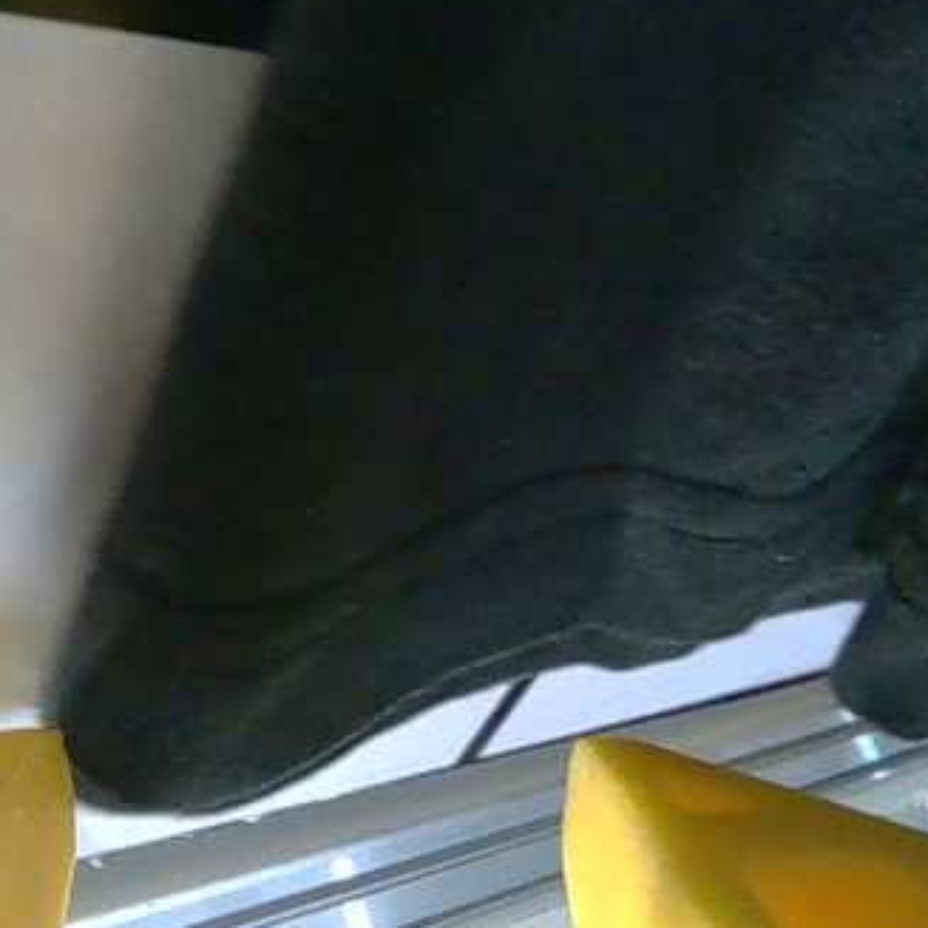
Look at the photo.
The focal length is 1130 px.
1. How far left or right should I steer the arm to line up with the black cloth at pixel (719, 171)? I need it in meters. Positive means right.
+0.030
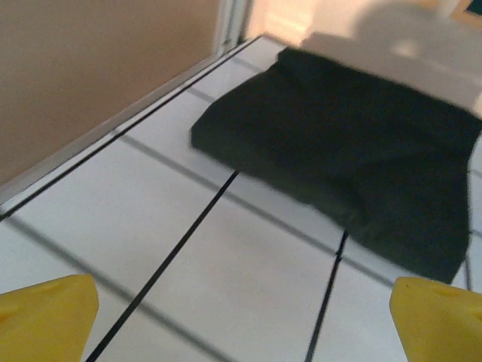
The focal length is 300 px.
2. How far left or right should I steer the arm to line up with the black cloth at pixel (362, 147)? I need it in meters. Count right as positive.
+0.095
